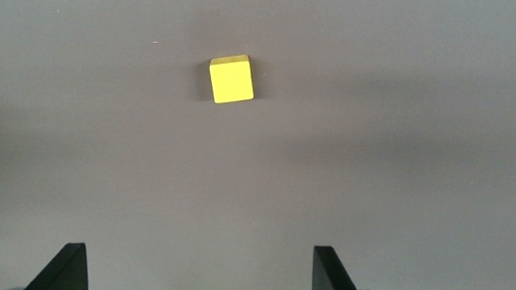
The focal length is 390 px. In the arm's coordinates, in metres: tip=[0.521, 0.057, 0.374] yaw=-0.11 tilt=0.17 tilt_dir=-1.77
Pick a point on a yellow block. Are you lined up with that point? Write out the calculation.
Yellow block: pixel (230, 72)
Spot straight below the gripper: (221, 88)
Offset right in the image ≈ 0.011 m
Offset up in the image ≈ 0.021 m
Image right, in the arm's axes = (cos(yaw), sin(yaw)) = (cos(-0.11), sin(-0.11)) = (0.994, -0.110)
Image up, in the arm's axes = (-sin(yaw), cos(yaw)) = (0.110, 0.994)
Move = offset right × image right + offset up × image up = 0.011 × (0.994, -0.110) + 0.021 × (0.110, 0.994) = (0.013, 0.020) m
Goal = tip + move = (0.521, 0.057) + (0.013, 0.020) = (0.534, 0.077) m
Length of the move = √(0.013² + 0.020²) = 0.024 m
Lined up (within 0.02 m)? 0.024 ≥ 0.02, so no
